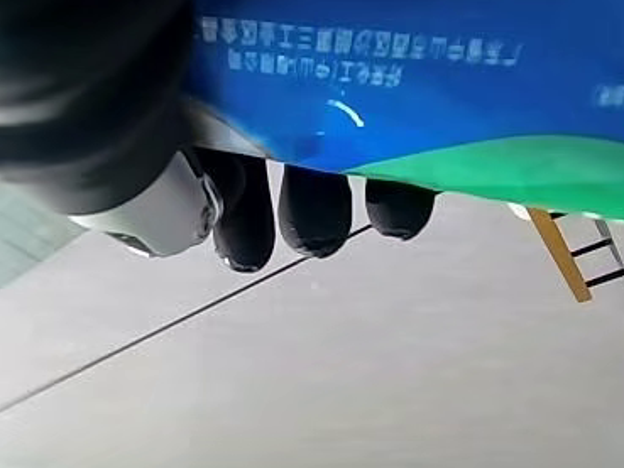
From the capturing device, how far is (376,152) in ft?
0.299

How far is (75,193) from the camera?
3.24 inches

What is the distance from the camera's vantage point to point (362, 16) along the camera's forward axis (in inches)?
2.94

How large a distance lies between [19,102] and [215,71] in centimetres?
3.3

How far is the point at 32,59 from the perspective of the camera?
5.8 cm

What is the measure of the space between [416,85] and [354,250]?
566mm

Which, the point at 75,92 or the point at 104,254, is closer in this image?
the point at 75,92

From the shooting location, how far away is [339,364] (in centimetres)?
80.5

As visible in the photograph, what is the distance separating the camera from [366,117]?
0.284 ft

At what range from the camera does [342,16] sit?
7.6cm

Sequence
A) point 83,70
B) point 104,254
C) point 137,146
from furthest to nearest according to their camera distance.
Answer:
point 104,254 > point 137,146 > point 83,70

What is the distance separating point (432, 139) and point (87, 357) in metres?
0.805

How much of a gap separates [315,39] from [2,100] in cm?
4.4

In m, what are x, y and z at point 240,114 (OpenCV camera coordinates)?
(-0.012, -0.021, 0.090)

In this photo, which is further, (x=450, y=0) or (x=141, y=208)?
(x=141, y=208)

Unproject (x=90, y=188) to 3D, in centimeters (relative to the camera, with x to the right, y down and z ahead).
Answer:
(-3.5, -0.7, 8.3)

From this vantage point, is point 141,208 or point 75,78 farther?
point 141,208

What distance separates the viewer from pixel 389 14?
0.241ft

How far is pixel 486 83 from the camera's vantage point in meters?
0.074

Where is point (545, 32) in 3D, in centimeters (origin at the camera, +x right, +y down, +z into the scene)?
(2.9, -2.5, 6.9)

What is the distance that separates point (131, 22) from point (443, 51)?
0.137ft

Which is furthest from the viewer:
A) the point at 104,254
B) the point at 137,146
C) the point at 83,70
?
the point at 104,254
